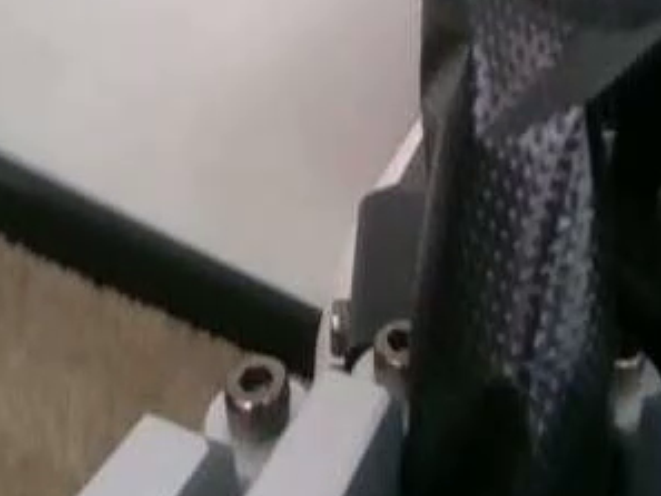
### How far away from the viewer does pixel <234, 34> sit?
Approx. 38.2 cm.

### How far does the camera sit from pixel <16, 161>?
Approx. 44.6 cm.

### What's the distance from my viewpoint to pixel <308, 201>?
Approx. 45.4 cm.

